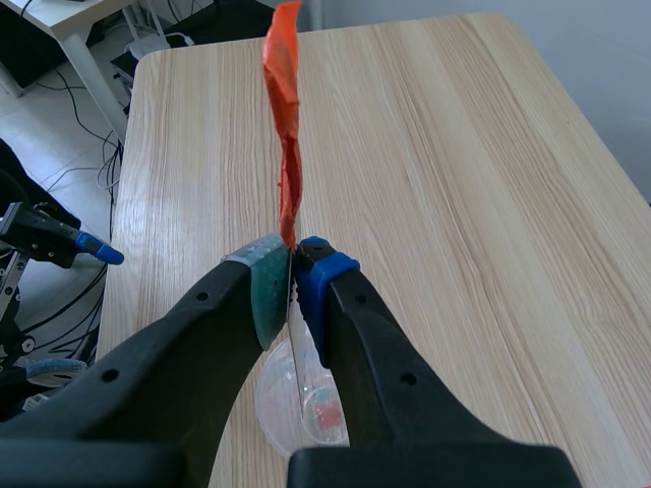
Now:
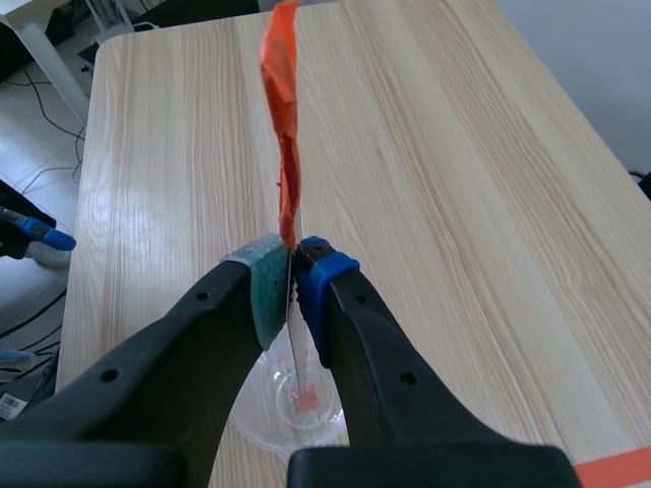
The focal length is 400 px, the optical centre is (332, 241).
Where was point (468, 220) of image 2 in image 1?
[491, 247]
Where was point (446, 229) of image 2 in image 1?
[469, 255]
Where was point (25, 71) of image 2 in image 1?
[61, 75]
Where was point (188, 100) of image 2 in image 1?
[223, 116]
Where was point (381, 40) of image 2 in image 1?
[411, 64]
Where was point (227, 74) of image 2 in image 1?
[260, 93]
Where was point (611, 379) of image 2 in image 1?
[629, 413]
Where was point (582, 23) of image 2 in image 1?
[607, 52]
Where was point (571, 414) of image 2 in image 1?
[588, 445]
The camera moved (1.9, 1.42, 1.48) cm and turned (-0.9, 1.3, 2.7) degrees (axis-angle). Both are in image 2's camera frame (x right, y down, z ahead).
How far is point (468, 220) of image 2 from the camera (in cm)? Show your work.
In image 1: (491, 247)
Lens distortion: small
Corrected for the turn = (491, 247) rotated by (0.9, -1.3, -2.7) degrees = (481, 233)
Disparity in x = 481 − 468 = 13 px
Pixels from centre = 481 − 332 = 149 px
Depth = (focal length × move right − pixels from centre × move ahead) ÷ disparity = (400 × 1.9 − 149 × 1.48) ÷ 13 = (760 − 220.52) ÷ 13 = 539.48 ÷ 13 = 41.5 cm
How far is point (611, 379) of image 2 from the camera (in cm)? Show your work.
In image 1: (629, 413)
Lens distortion: too large to triangulate
Estimated depth ≈ 33.1 cm
